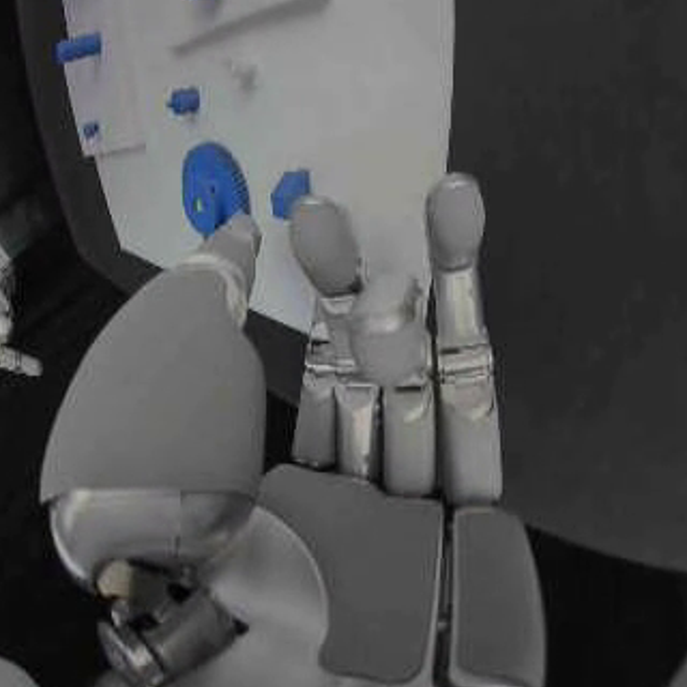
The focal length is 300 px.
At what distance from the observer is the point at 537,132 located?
9.9 centimetres

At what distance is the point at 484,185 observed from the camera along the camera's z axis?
123 millimetres

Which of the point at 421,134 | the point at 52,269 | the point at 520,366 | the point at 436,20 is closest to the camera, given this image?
the point at 436,20

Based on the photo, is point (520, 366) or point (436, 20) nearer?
point (436, 20)

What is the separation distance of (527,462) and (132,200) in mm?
409

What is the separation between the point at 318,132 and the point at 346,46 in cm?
3.8

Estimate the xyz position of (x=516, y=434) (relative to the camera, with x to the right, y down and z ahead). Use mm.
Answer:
(122, 53, 188)

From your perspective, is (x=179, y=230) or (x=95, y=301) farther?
(x=95, y=301)

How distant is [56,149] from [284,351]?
1.678 ft

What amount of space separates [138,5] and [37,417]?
86.8 centimetres

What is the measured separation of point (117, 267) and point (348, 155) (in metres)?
0.425

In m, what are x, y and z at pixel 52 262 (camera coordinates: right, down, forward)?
(-1.082, -0.215, 0.721)

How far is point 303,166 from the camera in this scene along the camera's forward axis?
5.72 inches

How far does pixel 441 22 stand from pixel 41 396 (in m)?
1.026

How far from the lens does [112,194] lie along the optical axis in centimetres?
25.2

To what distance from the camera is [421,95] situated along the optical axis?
4.15 inches

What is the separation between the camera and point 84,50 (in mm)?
116

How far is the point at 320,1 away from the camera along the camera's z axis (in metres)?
0.094

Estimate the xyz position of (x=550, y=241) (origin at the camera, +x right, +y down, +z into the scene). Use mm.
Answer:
(102, -35, 121)

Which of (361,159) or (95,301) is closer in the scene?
(361,159)

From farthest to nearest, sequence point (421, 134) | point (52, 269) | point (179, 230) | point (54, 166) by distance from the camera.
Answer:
point (52, 269) > point (54, 166) > point (179, 230) > point (421, 134)

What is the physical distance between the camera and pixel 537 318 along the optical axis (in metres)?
0.143

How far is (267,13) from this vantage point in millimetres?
103
